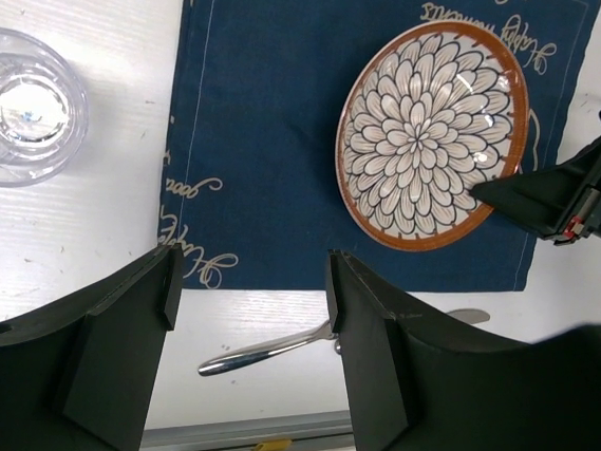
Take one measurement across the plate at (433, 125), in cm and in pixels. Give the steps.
Actual size ≈ 21.8 cm
Edge pixels: (378, 241), (483, 30)
Size in pixels = √((483 − 378)² + (241 − 30)²) = 236 px
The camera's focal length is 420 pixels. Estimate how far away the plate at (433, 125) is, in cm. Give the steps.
Depth = focal length × actual size / size in pixels = 420 × 21.8 / 236 = 38.8 cm
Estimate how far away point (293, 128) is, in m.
0.374
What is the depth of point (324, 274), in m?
0.419
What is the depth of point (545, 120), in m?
0.486
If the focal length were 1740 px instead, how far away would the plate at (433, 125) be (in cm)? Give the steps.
Depth = focal length × actual size / size in pixels = 1740 × 21.8 / 236 = 160.7 cm
